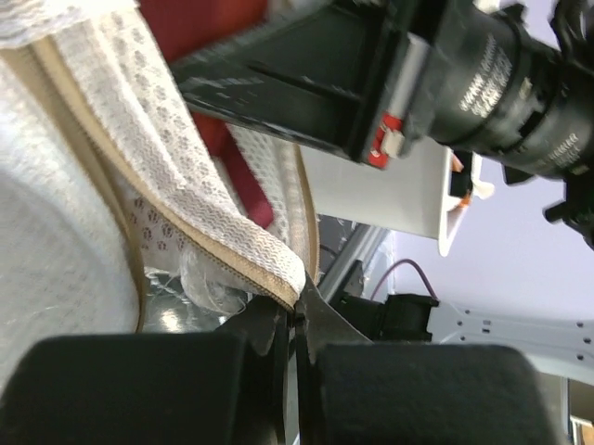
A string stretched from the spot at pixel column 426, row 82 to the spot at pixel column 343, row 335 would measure 0.103 metres.
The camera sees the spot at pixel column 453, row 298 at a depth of 0.830 metres.
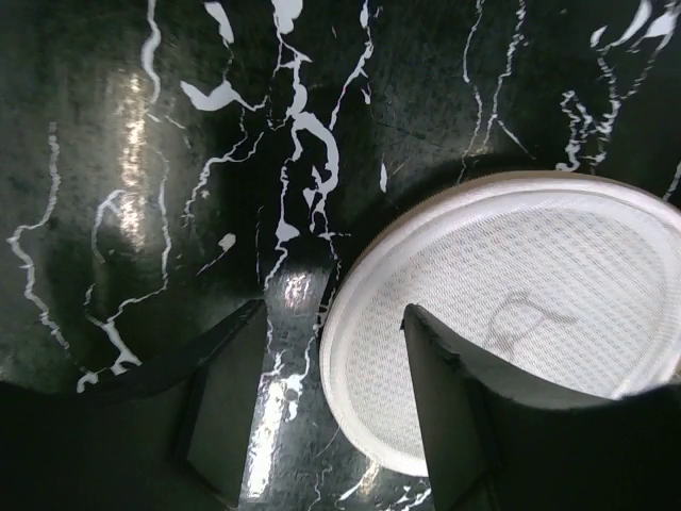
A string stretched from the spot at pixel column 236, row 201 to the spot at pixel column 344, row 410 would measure 0.101 metres.
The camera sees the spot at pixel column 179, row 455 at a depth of 0.073 metres.
